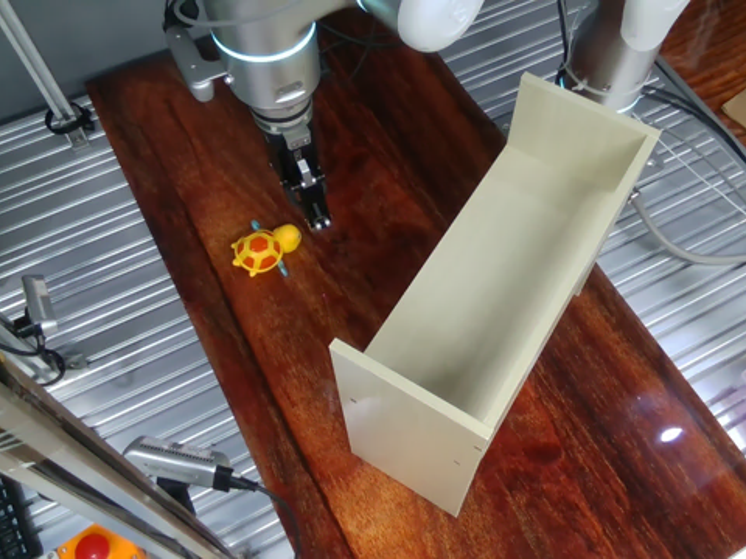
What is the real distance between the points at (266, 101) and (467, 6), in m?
0.226
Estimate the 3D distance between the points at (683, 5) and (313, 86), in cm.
50.7
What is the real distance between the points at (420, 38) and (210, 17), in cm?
19.6
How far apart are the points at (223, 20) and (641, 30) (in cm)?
54.8
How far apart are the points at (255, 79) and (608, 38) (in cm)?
50.4
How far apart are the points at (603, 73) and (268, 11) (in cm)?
54.8
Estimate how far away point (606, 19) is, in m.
0.941
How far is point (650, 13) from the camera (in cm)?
89.3
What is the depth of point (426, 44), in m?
0.643
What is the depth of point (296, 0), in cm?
63.8
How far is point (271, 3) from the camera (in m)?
0.624
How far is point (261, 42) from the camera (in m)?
0.658
